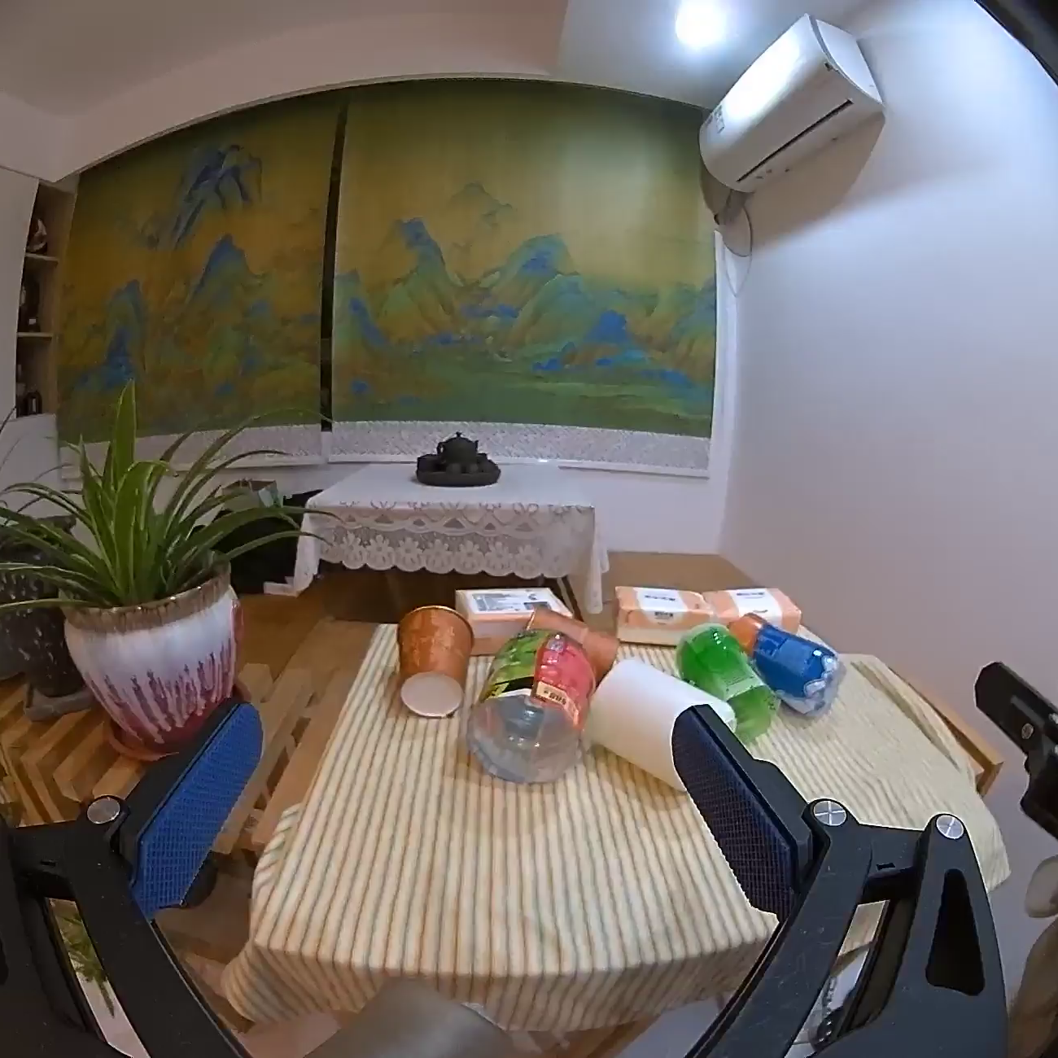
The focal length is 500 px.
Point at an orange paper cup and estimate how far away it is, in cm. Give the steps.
Location: (435, 640)
Edge pixels: (400, 661), (468, 661)
Apparent size = 468 - 400 = 68 px
True size ~ 5.8 cm
Distance from the camera = focal length * true size / apparent size = 500 * 5.8 / 68 = 42.6 cm
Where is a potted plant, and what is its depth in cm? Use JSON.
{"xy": [120, 567], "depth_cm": 29.9}
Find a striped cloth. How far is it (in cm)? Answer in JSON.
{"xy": [585, 898], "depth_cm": 23.8}
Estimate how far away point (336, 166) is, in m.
1.48
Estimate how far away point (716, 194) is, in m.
1.43
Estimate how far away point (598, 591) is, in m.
1.19
